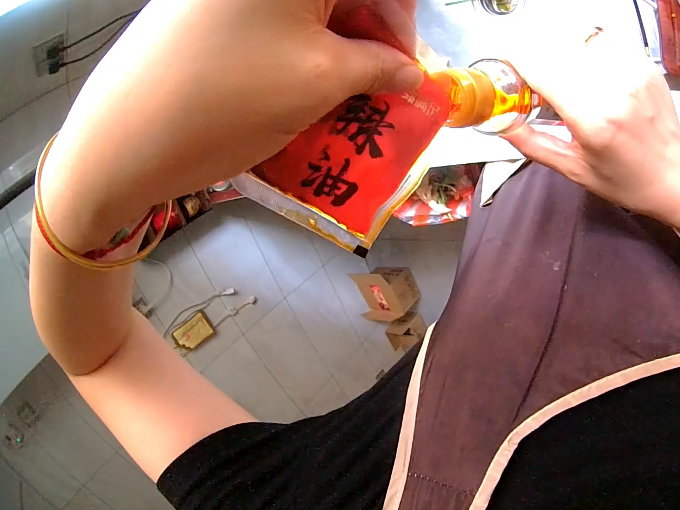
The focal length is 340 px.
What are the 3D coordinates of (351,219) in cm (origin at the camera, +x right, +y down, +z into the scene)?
(0.5, -1.5, 14.5)

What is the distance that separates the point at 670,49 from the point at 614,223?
0.260 meters

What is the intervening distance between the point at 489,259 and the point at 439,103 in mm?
169

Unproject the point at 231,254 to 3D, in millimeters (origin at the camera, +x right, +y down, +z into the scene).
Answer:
(-485, 1, 1466)

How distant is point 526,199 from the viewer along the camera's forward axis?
0.943ft

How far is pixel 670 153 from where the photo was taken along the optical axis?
0.335 ft

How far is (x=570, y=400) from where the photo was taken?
0.137 m

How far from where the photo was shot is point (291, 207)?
13.0 centimetres

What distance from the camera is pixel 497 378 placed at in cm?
18.0

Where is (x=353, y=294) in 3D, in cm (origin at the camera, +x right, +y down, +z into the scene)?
(7.6, 22.4, 195.4)

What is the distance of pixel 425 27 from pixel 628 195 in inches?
25.07

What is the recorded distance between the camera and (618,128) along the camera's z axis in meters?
0.103

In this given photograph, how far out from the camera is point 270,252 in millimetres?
1628

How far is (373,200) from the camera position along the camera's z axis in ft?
0.477

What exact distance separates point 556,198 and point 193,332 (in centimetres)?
137.5

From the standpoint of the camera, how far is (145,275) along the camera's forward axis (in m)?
1.156
